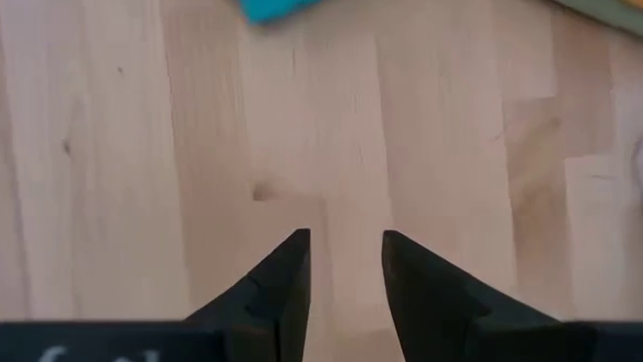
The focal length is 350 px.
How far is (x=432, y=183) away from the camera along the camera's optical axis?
25.6 centimetres

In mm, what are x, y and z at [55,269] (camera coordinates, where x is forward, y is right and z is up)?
(221, -167, -56)

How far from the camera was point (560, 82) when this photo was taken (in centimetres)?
27.1

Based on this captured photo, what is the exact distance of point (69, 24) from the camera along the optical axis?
223 millimetres

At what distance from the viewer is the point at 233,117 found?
23.6 centimetres

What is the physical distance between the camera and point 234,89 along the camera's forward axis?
23.7 centimetres

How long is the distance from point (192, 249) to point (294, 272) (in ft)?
0.579

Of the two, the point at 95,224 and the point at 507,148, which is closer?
the point at 95,224

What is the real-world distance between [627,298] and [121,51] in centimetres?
41.2

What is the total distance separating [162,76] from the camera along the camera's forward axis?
230 mm

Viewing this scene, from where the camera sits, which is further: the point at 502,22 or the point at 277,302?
the point at 502,22

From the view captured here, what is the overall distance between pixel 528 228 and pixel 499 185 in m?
0.040

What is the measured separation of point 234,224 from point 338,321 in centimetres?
9.8

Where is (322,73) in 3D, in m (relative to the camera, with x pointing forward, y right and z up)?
(0.245, 0.001, 0.073)

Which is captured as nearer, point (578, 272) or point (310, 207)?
point (310, 207)

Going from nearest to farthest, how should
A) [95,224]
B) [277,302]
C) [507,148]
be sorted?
[277,302]
[95,224]
[507,148]

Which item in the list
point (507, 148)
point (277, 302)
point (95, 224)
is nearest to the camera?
point (277, 302)

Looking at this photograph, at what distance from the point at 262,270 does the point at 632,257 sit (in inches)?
13.05

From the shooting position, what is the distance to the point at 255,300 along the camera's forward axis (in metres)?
0.064

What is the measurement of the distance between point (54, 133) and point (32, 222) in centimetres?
5.7

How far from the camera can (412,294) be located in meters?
0.082

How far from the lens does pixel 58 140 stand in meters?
0.221

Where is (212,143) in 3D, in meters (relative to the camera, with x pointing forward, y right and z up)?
(0.234, -0.072, 0.025)
